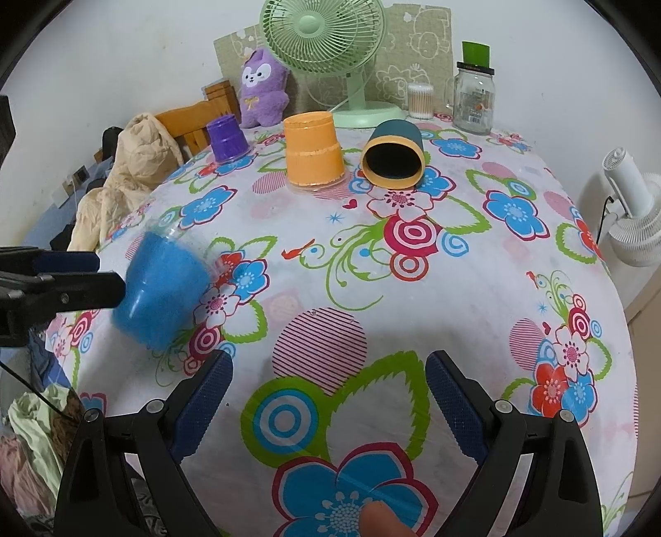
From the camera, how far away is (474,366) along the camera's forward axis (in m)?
0.130

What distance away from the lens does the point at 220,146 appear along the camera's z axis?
359mm

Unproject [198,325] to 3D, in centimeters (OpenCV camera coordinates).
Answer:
(-10.1, 3.4, 17.8)

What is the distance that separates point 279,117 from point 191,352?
55.5cm

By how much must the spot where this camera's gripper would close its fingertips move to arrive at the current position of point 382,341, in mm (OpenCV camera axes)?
(32, 0, 22)

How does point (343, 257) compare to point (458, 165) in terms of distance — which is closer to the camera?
point (343, 257)

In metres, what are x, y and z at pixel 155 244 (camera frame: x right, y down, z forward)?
(-0.109, -0.024, 0.132)

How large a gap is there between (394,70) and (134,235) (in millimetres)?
610

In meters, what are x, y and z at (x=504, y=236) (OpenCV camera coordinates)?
(0.161, -0.041, 0.190)

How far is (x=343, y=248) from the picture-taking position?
20.6 cm

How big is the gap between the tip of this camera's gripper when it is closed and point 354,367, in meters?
0.024

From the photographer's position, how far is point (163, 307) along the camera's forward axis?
13.4 centimetres

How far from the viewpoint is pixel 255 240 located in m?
0.232

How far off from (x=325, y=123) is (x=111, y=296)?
0.769ft

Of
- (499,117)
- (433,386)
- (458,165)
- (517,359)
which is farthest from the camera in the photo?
(499,117)

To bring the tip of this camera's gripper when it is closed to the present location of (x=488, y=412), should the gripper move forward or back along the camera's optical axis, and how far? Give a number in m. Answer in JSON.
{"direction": "back", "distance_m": 0.066}

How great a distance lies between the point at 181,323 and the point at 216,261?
0.084 metres

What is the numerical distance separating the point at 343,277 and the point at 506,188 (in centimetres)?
23.6

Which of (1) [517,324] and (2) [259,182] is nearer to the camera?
(1) [517,324]

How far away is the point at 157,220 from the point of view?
12.15 inches

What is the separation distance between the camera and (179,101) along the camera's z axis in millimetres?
568

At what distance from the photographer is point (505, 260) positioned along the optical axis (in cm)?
17.3

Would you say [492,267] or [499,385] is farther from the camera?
[492,267]

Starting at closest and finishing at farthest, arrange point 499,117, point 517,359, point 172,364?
point 517,359
point 172,364
point 499,117

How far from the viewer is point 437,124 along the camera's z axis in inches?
15.57

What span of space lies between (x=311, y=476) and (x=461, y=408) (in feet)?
0.284

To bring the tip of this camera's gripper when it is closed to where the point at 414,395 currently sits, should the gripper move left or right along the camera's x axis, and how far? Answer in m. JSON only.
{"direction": "right", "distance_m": 0.047}
